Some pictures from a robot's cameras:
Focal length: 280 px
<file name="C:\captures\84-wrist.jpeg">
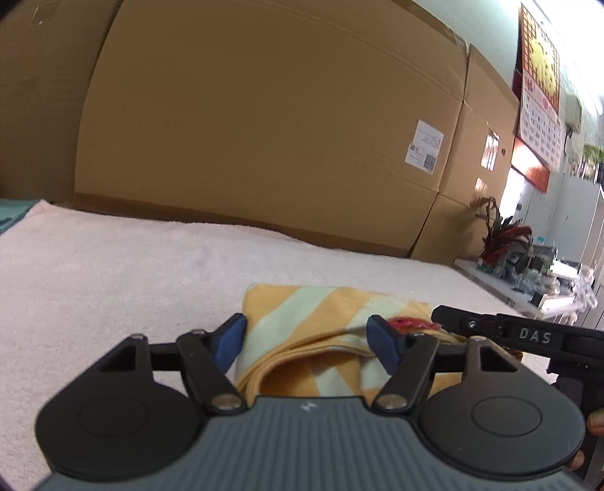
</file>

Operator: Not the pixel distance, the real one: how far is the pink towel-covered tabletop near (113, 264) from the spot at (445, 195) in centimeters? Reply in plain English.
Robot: I get 60.0 centimeters.
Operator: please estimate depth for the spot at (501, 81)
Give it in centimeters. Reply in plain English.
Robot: Maybe 51.4 centimeters.
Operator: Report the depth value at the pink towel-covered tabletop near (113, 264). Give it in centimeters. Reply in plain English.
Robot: It's roughly 23.3 centimeters from the lens.
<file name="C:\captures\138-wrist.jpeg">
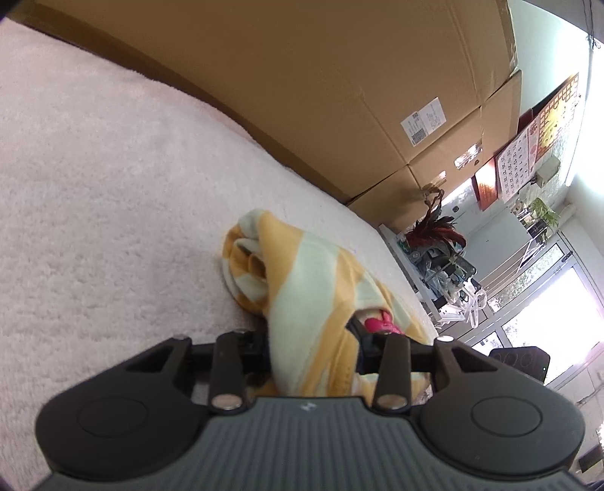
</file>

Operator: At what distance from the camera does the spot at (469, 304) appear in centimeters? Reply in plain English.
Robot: Roughly 92.6 centimeters.
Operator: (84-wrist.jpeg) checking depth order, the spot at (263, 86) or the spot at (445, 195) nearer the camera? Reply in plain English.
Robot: The spot at (263, 86) is the nearer one.
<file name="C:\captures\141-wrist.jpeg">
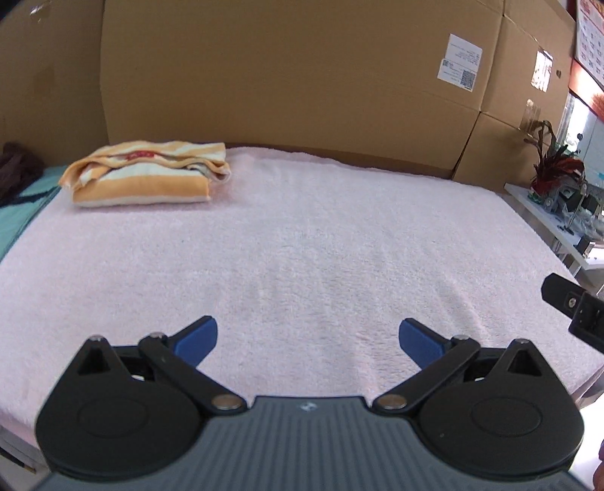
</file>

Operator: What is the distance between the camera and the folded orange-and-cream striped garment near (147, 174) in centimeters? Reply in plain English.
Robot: I'd say 27.8 centimeters.
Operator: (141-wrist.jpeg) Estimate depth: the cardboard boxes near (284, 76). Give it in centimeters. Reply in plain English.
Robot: Approximately 35.9 centimeters.
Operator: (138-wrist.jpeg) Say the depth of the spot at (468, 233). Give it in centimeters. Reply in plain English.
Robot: That's 111.1 centimeters.
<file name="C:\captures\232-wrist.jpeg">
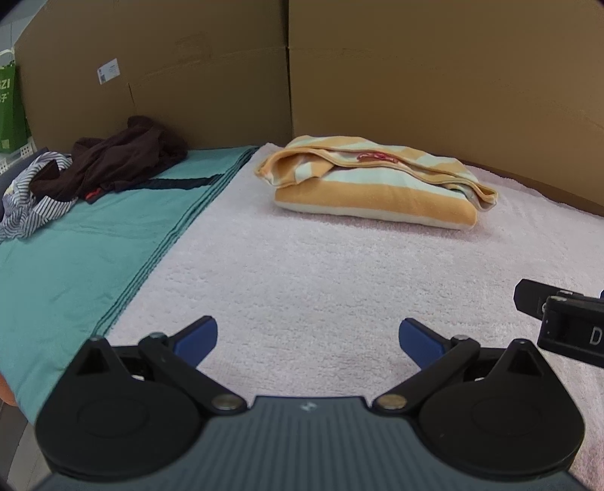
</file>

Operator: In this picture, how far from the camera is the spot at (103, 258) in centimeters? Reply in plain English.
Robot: Depth: 24.2 centimeters.
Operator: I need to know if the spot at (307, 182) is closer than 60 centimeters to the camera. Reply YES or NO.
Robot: YES
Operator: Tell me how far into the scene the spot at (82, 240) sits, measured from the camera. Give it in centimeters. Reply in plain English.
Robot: Estimated at 27.3 centimeters.
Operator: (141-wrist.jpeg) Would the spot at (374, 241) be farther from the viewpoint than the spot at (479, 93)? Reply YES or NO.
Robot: NO
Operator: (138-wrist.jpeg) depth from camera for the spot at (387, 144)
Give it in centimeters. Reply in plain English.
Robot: 47.3 centimeters, roughly.
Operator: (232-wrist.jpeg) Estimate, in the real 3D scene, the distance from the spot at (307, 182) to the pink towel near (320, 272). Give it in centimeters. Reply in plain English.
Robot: It comes to 9.5 centimeters.
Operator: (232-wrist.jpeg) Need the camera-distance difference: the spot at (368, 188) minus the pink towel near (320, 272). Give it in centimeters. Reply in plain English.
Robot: It's 3.3 centimeters farther away.
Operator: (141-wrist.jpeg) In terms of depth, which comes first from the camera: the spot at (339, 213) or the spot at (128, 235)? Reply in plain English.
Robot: The spot at (128, 235) is closer.
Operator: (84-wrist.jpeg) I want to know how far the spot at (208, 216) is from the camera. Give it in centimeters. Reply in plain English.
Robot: It's about 42.2 centimeters away.
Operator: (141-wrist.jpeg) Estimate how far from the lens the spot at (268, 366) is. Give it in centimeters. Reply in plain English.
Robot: It's about 17.2 centimeters away.
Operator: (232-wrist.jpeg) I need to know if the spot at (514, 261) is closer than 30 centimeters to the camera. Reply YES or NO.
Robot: YES
